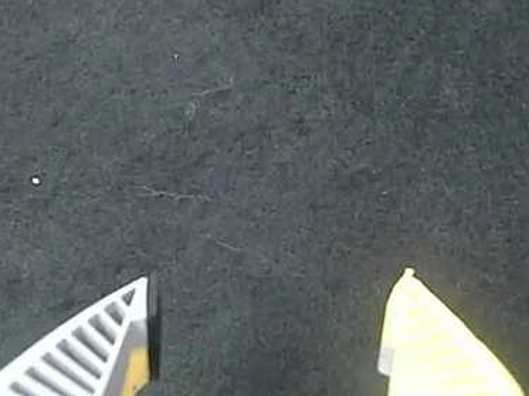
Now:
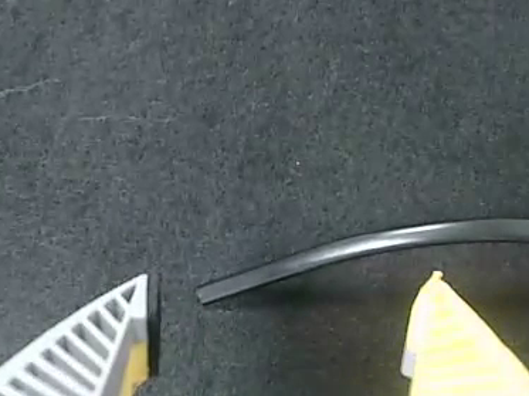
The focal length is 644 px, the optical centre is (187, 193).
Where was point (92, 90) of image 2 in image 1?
[236, 220]
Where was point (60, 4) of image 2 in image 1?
[232, 134]
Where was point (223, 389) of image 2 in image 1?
out of view
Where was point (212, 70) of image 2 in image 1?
[349, 244]
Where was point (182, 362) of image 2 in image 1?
out of view
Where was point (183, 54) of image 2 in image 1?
[328, 220]
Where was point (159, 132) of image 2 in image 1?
[285, 282]
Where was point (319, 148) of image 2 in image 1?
hidden
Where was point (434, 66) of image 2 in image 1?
out of view
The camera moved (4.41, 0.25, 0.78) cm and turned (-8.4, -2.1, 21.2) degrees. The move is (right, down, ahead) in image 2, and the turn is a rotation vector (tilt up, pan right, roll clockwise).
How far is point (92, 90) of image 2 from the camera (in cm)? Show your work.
Same point in image 1: (236, 220)
Lens distortion: small
Corrected for the turn = (236, 220) rotated by (8.4, 2.1, -21.2) degrees = (249, 103)
Disparity in x = 249 - 92 = 157 px
Pixels from centre = 249 - 187 = 62 px
Depth = (focal length * move right - pixels from centre * move ahead) / disparity = (644 * 4.41 - 62 * 0.78) / 157 = (2840.04 - 48.36) / 157 = 2791.68 / 157 = 17.8 cm
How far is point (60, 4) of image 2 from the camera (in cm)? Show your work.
Same point in image 1: (232, 134)
Lens distortion: small
Corrected for the turn = (232, 134) rotated by (8.4, 2.1, -21.2) degrees = (214, 21)
Disparity in x = 214 - 60 = 154 px
Pixels from centre = 214 - 187 = 27 px
Depth = (focal length * move right - pixels from centre * move ahead) / disparity = (644 * 4.41 - 27 * 0.78) / 154 = (2840.04 - 21.06) / 154 = 2818.98 / 154 = 18.3 cm
